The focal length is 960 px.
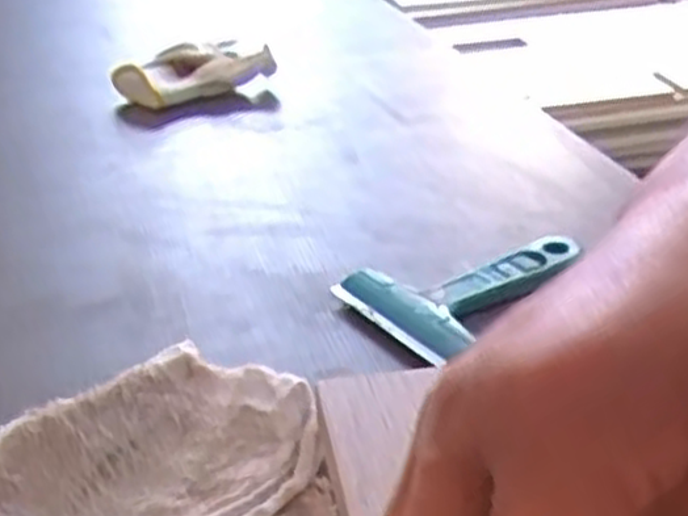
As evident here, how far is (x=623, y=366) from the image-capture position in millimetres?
163

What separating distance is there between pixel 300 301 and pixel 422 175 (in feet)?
0.636

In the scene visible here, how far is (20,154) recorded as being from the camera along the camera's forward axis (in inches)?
31.01

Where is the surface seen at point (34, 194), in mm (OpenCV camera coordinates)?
(-232, -47, 721)

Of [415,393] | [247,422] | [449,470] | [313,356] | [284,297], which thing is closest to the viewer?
[449,470]

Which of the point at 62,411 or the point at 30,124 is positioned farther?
the point at 30,124

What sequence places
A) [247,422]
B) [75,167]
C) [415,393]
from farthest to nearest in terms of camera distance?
[75,167]
[247,422]
[415,393]

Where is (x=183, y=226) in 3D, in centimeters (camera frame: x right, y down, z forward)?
(-10.5, -2.0, 62.7)

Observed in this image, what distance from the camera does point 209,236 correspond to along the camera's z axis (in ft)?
2.036

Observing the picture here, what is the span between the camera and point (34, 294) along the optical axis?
54.7 cm

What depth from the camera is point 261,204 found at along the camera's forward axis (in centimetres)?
66.9

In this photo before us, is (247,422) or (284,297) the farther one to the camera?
(284,297)

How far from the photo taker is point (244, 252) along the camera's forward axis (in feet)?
1.979

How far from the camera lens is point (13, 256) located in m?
0.613

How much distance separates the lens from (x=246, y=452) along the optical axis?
1.268ft

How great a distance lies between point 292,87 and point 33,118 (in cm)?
22.9

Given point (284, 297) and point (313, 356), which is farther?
point (284, 297)

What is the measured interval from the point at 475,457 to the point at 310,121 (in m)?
0.661

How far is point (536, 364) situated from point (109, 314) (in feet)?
1.345

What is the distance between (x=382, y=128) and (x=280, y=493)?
46.2cm

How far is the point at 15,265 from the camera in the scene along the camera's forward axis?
23.56 inches

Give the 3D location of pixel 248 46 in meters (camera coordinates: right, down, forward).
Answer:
(-0.214, -0.473, 2.197)

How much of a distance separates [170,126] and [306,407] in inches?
18.16
